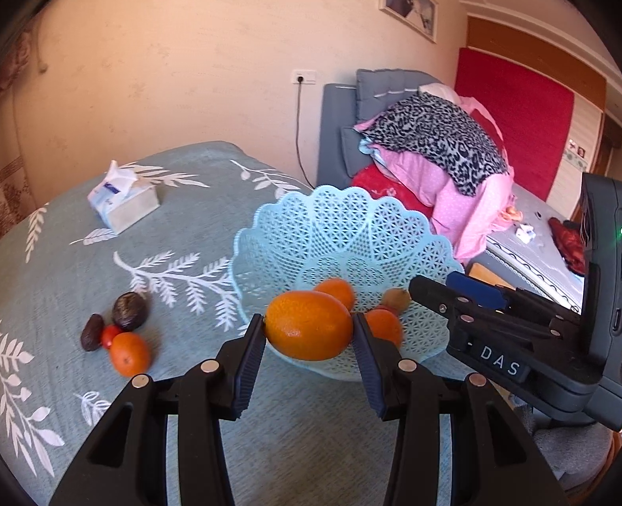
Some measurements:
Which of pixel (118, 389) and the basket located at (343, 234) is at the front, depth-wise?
pixel (118, 389)
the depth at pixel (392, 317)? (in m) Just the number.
0.175
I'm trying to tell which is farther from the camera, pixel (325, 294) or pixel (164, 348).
pixel (164, 348)
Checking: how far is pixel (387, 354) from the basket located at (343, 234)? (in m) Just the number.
0.216
